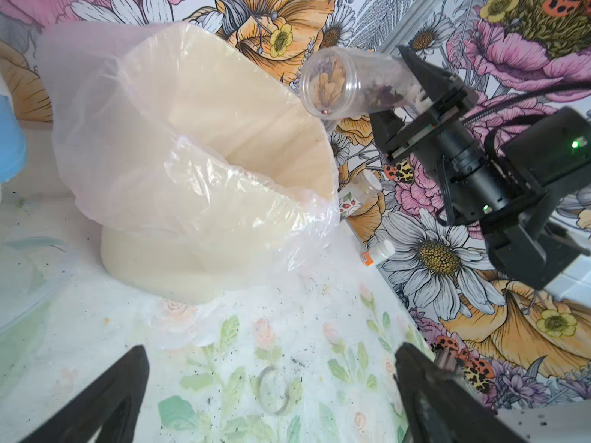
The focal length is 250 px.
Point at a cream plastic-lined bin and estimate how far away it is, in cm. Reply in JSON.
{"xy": [194, 156], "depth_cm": 17.1}
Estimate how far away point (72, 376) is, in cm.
27.1
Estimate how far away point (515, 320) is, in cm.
61.8
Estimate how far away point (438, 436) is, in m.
0.078
